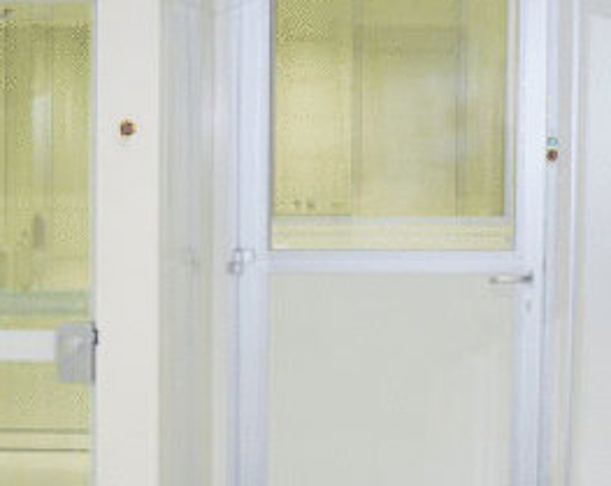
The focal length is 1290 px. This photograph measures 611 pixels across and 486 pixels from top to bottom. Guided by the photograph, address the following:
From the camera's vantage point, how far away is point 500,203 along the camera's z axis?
4.60 m

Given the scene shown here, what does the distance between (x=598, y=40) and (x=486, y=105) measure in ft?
1.50

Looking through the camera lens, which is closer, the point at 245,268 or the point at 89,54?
the point at 89,54

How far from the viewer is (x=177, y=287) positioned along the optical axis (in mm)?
4090

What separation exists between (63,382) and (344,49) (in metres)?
1.58

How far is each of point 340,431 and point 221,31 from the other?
4.87 feet

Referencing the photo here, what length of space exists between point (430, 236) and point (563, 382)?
0.71 meters

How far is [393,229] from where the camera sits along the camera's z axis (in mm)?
4626

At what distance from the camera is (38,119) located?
398 centimetres

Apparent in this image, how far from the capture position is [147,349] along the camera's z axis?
3743mm

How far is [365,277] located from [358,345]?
243 millimetres

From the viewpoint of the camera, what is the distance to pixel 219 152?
464cm

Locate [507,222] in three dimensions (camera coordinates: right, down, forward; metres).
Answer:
(0.72, -0.07, 4.59)

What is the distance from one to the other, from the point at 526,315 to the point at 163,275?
4.65ft

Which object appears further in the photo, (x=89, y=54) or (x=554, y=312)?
(x=554, y=312)

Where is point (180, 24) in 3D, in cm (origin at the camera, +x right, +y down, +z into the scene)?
(-39, -68, 406)

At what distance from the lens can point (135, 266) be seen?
3.73m

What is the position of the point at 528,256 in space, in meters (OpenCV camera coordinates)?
(0.80, 0.05, 4.57)

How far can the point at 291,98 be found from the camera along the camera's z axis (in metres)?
4.63

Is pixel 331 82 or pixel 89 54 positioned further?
pixel 331 82

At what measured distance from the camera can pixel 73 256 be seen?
3906 millimetres
